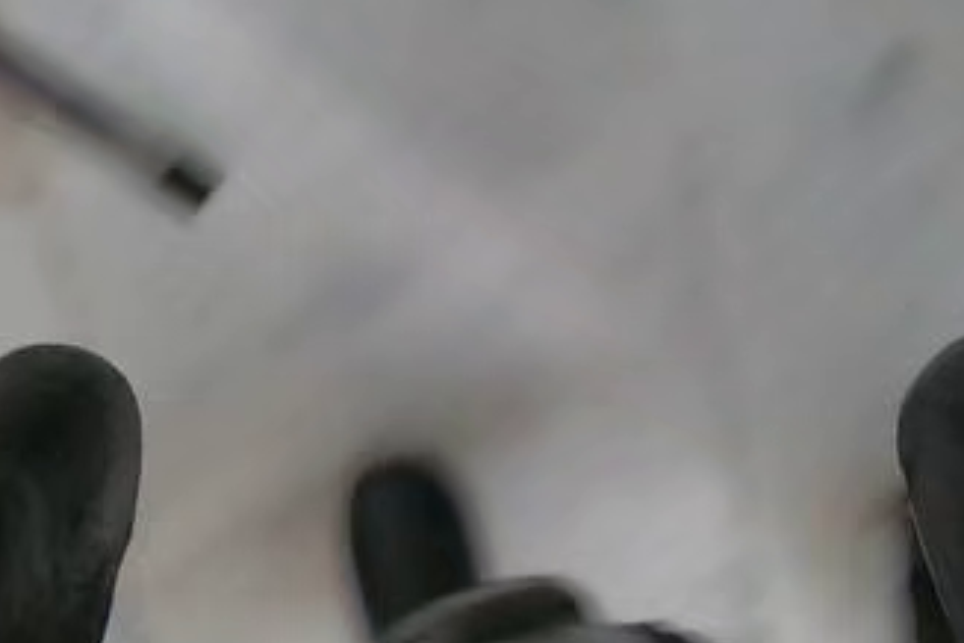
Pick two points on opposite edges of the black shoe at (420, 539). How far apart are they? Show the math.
Real size ≈ 5.7 cm
Edges: (351, 560), (464, 527)
Apparent size = √((464 − 351)² + (560 − 527)²) = 118 px
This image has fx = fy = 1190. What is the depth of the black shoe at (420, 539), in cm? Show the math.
Depth = focal length × real size / apparent size = 1190 × 5.7 / 118 = 57.5 cm
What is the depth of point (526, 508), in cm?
59.9
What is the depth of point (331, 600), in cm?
59.1
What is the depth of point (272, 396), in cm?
57.8
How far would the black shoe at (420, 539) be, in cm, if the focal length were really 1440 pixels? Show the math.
Depth = focal length × real size / apparent size = 1440 × 5.7 / 118 = 69.6 cm
